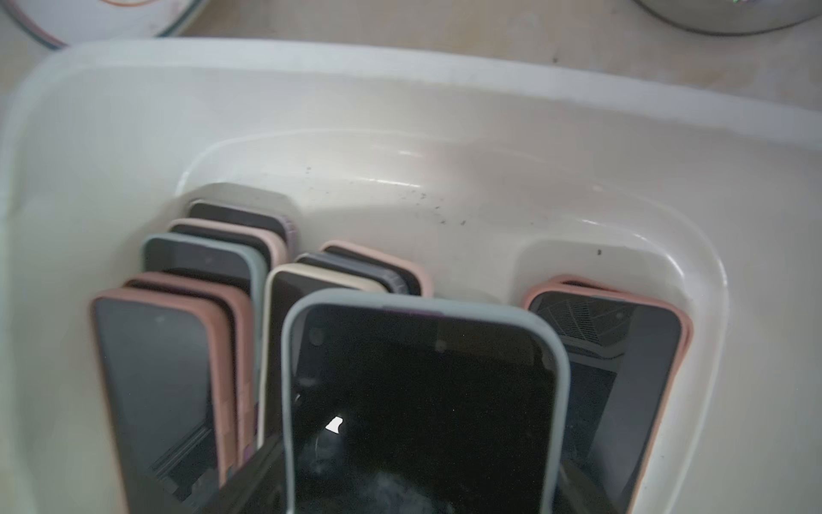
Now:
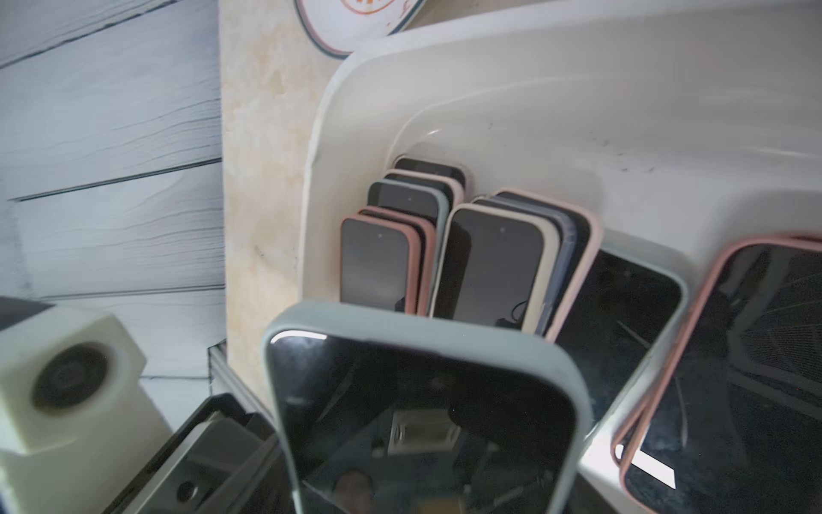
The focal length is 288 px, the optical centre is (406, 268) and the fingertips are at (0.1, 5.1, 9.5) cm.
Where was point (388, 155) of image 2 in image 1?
[175, 199]
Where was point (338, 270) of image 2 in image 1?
[100, 375]
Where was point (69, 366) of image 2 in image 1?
out of view
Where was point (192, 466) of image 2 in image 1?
out of view
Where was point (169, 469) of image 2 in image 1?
out of view
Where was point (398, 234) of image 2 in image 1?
[187, 316]
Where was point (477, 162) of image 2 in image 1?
[298, 211]
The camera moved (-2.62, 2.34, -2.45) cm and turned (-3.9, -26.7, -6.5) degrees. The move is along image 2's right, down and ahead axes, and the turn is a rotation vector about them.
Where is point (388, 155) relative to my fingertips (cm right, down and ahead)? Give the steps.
Match in image 1: (175, 199)
Lens distortion: small
Without the rotation = (175, 199) rotated by (3.9, 26.7, 6.5) degrees = (350, 179)
Parallax in x = 350 − 388 = -38 px
Pixels from centre = 350 − 406 = -56 px
Depth = (focal length × move right − pixels from centre × move ahead) / parallax = (288 × (-2.62) − (-56) × (-2.45)) / (-38) = (-754.56 − 137.2) / (-38) = -891.76 / (-38) = 23.5 cm
Right of the camera ≈ -1.4 cm
Down from the camera ≈ -8.6 cm
Offset = (right, down, depth) − fingertips = (-1.4, -8.6, 23.5) − (0.1, 5.1, 9.5) = (-1.5, -13.7, 14.0) cm
If I closed now, would that point be between the fingertips? no
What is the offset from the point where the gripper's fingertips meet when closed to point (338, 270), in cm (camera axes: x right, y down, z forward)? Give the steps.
Match in image 1: (100, 375)
Lens distortion: small
Without the rotation = (100, 375) rotated by (3.9, 26.7, 6.5) degrees = (298, 308)
Parallax in x = 298 − 338 = -40 px
Pixels from centre = 298 − 406 = -108 px
Depth = (focal length × move right − pixels from centre × move ahead) / parallax = (288 × (-2.62) − (-108) × (-2.45)) / (-40) = (-754.56 − 264.6) / (-40) = -1019.16 / (-40) = 25.5 cm
Right of the camera = (x − centre x) × depth / focal length = (338 − 406) × 25.5 / 288 = -6.0 cm
Down from the camera = (y − centre y) × depth / focal length = (270 − 268) × 25.5 / 288 = 0.2 cm
Offset = (right, down, depth) − fingertips = (-6.0, 0.2, 25.5) − (0.1, 5.1, 9.5) = (-6.1, -4.9, 16.0) cm
If I closed now, would that point be between the fingertips? no
